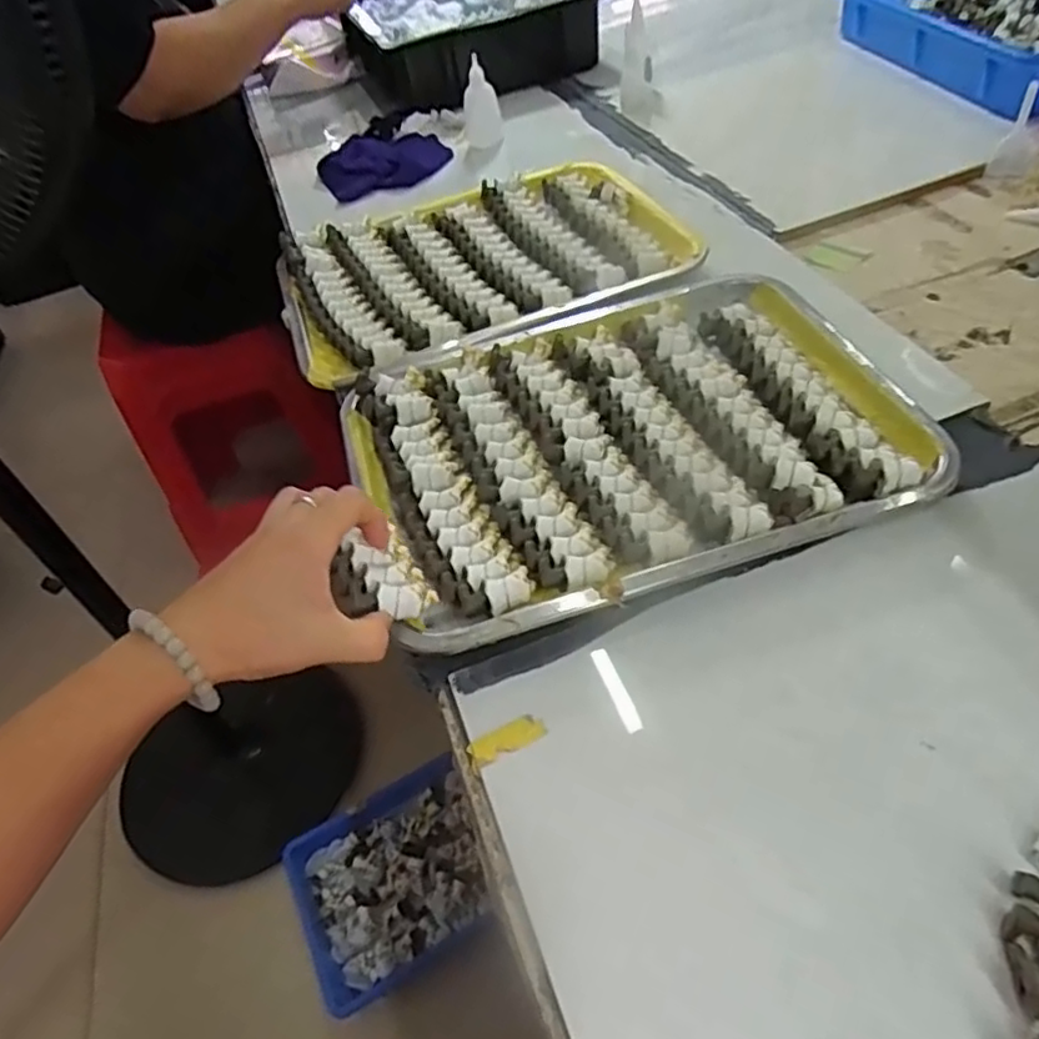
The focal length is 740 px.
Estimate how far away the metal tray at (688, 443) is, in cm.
49.1
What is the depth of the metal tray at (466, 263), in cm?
66.2
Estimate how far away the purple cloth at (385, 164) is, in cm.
88.7
